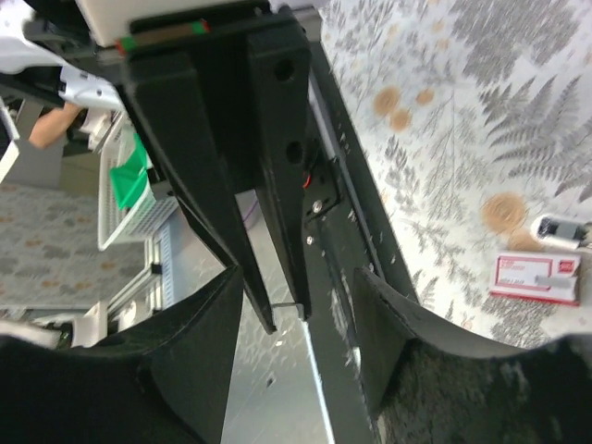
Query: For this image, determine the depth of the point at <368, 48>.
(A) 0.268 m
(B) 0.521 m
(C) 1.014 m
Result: (B)
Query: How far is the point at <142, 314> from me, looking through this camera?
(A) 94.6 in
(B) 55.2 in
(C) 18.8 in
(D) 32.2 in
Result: (D)
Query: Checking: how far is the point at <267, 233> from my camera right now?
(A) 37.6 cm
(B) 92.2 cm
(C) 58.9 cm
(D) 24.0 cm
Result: (C)
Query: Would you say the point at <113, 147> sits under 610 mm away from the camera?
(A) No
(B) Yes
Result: (A)
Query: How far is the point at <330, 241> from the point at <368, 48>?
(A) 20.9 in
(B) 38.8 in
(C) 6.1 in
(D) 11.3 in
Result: (D)
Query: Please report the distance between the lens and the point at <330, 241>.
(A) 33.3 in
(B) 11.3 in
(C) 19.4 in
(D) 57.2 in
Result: (C)
